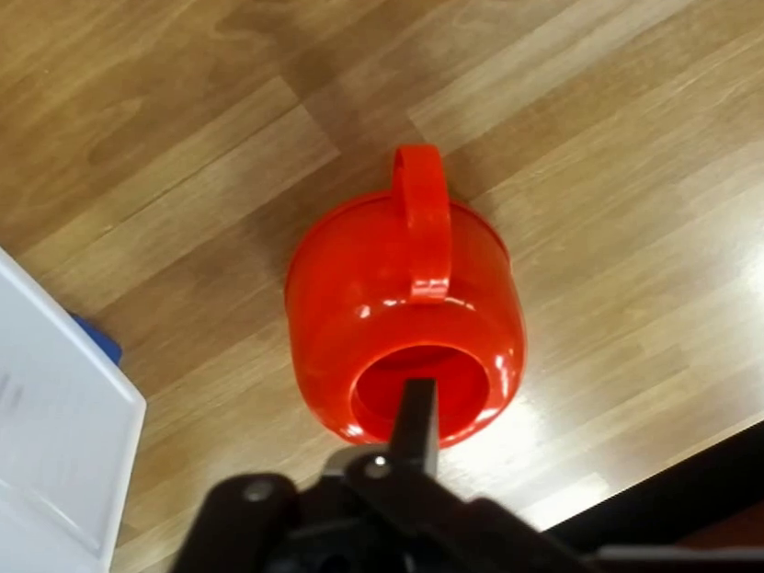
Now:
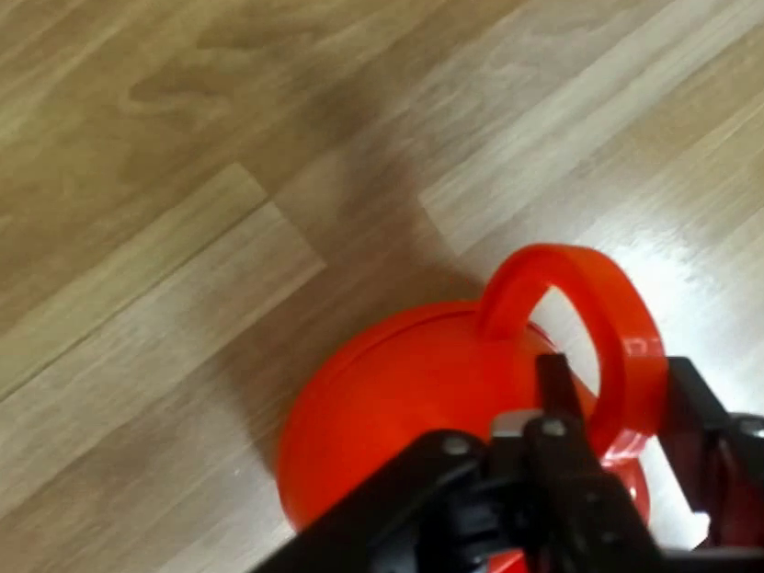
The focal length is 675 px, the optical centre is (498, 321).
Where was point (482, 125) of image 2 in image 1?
[454, 64]
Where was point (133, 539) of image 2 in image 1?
[215, 321]
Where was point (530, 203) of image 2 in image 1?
[497, 127]
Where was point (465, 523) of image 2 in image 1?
on the gripper
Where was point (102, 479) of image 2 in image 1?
[196, 275]
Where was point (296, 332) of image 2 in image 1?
[321, 198]
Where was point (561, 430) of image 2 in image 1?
on the gripper
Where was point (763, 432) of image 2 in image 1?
on the gripper
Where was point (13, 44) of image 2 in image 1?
out of view
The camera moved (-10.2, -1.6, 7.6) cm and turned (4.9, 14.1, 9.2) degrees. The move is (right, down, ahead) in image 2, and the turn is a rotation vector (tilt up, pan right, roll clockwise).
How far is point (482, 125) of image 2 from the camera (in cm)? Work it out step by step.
Match in image 1: (454, 64)
Lens distortion: small
Without the rotation = (454, 64) rotated by (-4.9, -14.1, -9.2) degrees = (247, 140)
Disparity in x = 247 − 482 = -235 px
Pixels from centre = 247 − 498 = -251 px
Depth = (focal length × move right − pixels from centre × move ahead) ÷ disparity = (675 × (-10.2) − (-251) × 7.6) ÷ (-235) = (-6885 − (-1907.6)) ÷ (-235) = -4977.4 ÷ (-235) = 21.2 cm
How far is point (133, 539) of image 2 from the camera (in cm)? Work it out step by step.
Match in image 1: (215, 321)
Lens distortion: small
Without the rotation = (215, 321) rotated by (-4.9, -14.1, -9.2) degrees = (-1, 451)
Disparity in x = -1 − 133 = -134 px
Pixels from centre = -1 − 498 = -499 px
Depth = (focal length × move right − pixels from centre × move ahead) ÷ disparity = (675 × (-10.2) − (-499) × 7.6) ÷ (-134) = (-6885 − (-3792.4)) ÷ (-134) = -3092.6 ÷ (-134) = 23.1 cm
